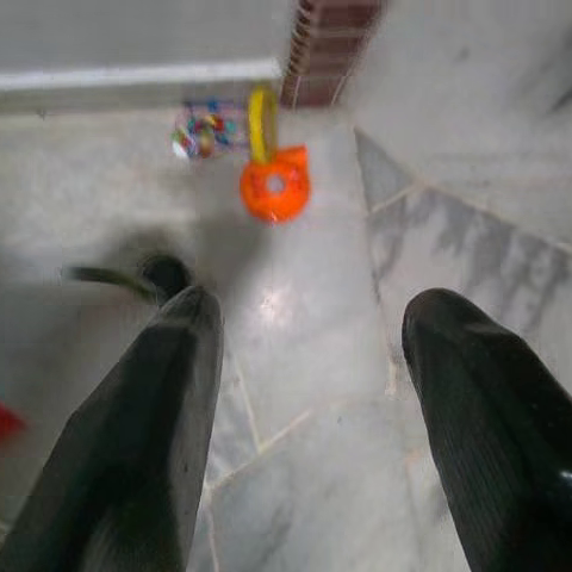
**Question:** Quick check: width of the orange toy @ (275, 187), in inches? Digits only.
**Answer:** 3.5

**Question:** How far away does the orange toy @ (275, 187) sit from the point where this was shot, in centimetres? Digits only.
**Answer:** 61.4

